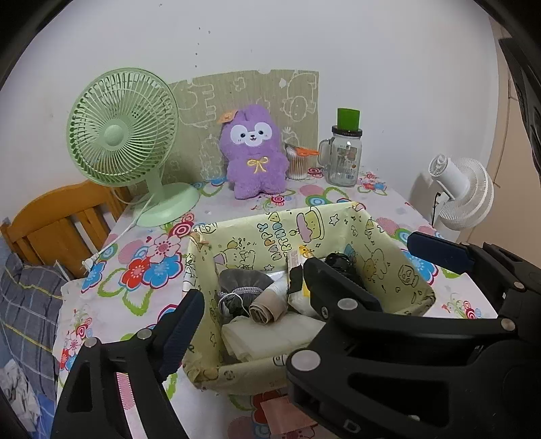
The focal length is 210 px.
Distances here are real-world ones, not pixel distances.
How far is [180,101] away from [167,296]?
0.440m

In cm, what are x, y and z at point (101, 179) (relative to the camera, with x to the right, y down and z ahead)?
(-30.4, -10.2, 26.6)

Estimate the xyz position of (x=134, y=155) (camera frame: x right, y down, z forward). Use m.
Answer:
(-0.223, -0.130, 0.264)

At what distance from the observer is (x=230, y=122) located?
407 millimetres

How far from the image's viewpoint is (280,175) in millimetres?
433

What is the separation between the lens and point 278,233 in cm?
23.1

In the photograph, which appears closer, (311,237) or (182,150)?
(311,237)

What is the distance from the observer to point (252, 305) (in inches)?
6.77

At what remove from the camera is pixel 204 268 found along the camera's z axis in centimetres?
20.1

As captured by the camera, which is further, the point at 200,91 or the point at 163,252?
the point at 200,91

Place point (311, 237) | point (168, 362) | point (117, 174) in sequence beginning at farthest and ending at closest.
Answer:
1. point (117, 174)
2. point (311, 237)
3. point (168, 362)

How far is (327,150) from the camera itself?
0.451 meters

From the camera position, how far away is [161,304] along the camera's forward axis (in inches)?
9.60

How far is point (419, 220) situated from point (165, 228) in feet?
1.731

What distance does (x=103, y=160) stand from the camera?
0.778 feet

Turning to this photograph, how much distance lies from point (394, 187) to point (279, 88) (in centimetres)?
53.4

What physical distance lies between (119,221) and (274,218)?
1.385 feet
